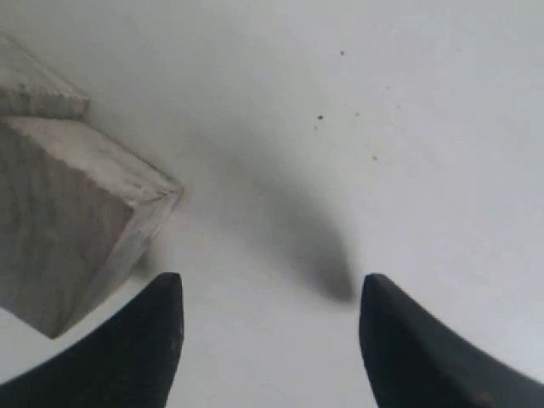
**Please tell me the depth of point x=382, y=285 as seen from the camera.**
10.8 cm

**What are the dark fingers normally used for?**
Gripping and holding objects.

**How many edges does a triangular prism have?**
Nine edges.

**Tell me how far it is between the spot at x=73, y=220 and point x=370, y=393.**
10.9 cm

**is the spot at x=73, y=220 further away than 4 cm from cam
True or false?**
True

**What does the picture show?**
Two dark gripper fingers are held apart over a pale, speckled surface, with grey block-like objects at the left edge.

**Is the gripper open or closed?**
It's open.

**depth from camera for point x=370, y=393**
14.1 cm

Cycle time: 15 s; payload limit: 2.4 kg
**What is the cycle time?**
The cycle time is 15 seconds.

